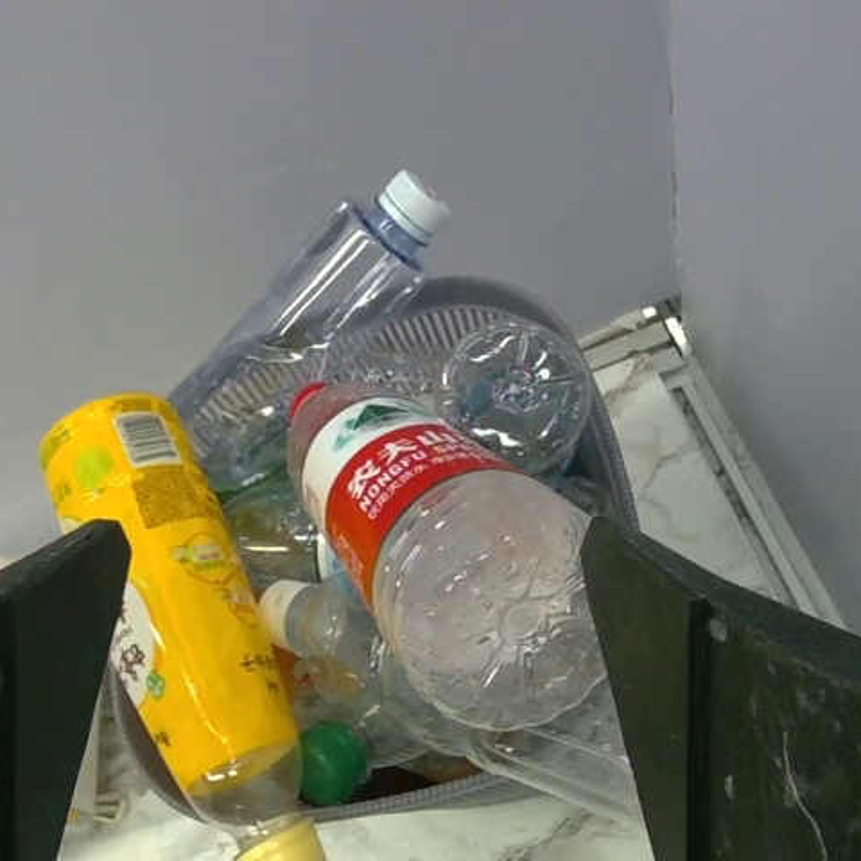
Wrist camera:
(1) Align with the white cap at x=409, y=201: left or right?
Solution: right
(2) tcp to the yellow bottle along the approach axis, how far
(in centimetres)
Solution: 4.4 centimetres
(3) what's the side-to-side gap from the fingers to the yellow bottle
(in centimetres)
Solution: 6.6 centimetres left
